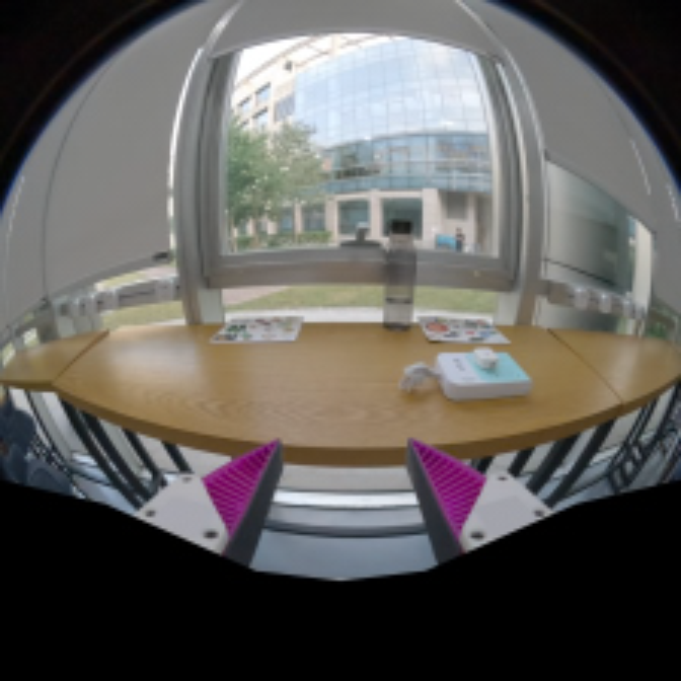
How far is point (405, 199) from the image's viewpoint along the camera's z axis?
0.638 meters

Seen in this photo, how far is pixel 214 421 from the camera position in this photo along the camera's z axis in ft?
1.101

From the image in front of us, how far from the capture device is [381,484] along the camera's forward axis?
47.00 inches

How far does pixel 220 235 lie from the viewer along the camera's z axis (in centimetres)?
67.4

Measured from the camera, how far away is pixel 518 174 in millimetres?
504

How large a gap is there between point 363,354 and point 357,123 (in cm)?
62.8

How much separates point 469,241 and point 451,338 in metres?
0.323

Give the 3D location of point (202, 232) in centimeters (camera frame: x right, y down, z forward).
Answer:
(-39.8, -30.7, 64.2)

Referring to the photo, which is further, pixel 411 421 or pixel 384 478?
pixel 384 478

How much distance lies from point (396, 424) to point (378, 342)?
0.248 meters

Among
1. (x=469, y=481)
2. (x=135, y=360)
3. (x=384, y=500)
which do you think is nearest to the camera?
(x=469, y=481)

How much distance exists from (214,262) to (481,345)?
2.433ft

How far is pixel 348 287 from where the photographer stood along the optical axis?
0.758 m

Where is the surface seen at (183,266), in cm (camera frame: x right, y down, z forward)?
(-44.0, -20.6, 63.1)

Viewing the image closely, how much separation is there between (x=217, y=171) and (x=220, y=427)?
2.256 feet

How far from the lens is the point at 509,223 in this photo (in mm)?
592

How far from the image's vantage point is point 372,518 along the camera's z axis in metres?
1.074

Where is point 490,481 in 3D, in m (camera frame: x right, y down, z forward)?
(0.062, 0.059, 0.086)

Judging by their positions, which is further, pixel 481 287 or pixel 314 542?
pixel 314 542

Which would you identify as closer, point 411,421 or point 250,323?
point 411,421

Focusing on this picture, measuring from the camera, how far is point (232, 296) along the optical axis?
2.645ft

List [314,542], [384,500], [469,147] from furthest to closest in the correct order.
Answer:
[384,500] > [314,542] > [469,147]

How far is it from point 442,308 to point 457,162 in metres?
0.470
